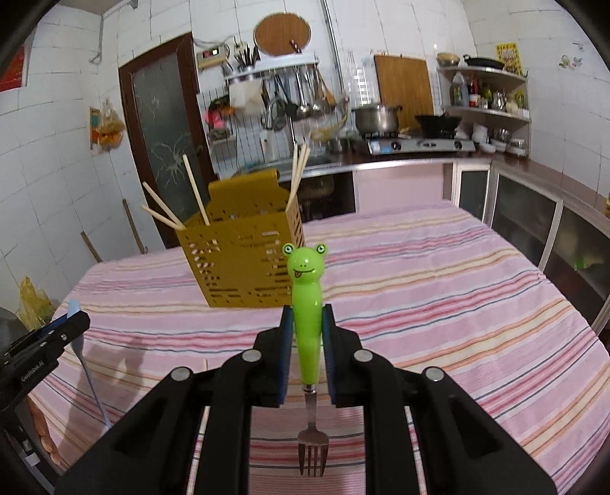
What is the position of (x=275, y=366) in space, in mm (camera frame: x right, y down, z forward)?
(-11, 40, 73)

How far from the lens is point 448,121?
3.399 ft

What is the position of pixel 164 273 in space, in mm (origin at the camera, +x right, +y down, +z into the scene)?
(-288, 49, 417)

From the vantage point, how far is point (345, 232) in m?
0.434

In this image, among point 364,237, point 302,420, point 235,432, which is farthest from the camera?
point 364,237

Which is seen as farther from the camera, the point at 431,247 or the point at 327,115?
the point at 327,115

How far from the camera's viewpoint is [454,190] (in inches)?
42.97

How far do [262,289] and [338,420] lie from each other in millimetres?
183

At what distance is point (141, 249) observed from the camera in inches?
65.13

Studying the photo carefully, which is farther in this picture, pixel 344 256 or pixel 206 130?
pixel 206 130

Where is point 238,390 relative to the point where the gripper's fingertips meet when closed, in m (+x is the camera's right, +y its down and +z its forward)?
(-0.021, 0.005, -0.072)

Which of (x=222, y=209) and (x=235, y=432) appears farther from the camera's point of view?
(x=222, y=209)

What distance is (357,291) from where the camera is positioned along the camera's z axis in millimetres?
302

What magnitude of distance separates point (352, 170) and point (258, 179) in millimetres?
821

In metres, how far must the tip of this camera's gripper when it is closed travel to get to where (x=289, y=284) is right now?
0.156

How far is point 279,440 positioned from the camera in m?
0.152

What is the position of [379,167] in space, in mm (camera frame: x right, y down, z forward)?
(335, -375, 987)

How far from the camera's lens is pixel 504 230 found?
1074 millimetres

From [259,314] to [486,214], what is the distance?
153.9 cm

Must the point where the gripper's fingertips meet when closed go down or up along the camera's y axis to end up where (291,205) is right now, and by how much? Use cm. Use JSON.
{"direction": "up", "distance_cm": 8.9}

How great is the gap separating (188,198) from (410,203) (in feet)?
4.962

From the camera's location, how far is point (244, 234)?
25.6cm

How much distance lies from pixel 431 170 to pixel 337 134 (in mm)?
651

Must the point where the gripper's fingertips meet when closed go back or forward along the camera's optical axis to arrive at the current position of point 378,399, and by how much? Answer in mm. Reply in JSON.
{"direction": "back", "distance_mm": 75}

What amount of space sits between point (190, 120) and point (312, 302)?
1685 mm

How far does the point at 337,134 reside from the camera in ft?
4.579

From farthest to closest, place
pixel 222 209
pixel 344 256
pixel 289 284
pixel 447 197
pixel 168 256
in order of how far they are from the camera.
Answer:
pixel 447 197 → pixel 168 256 → pixel 344 256 → pixel 222 209 → pixel 289 284
